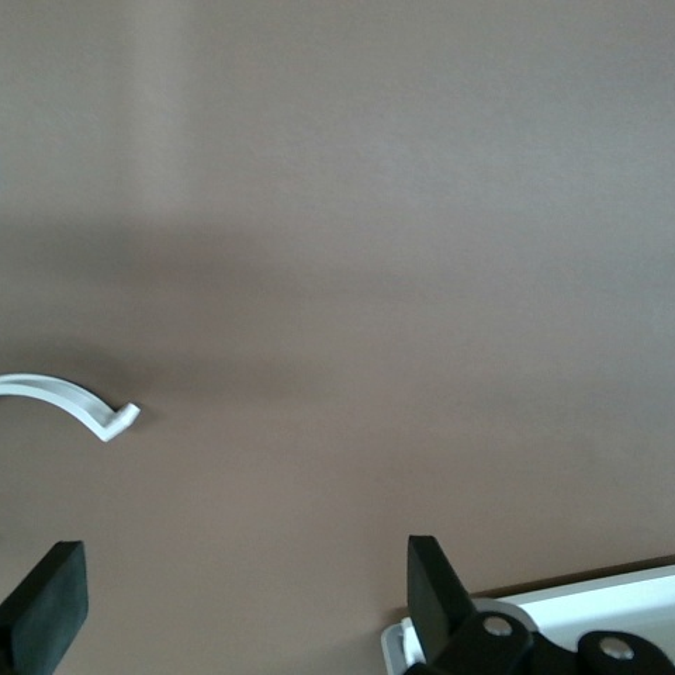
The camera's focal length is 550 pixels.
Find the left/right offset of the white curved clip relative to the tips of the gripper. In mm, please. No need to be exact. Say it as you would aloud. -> left: one hundred seventeen millimetres
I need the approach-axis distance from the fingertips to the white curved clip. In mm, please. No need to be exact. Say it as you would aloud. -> two hundred twenty-three millimetres
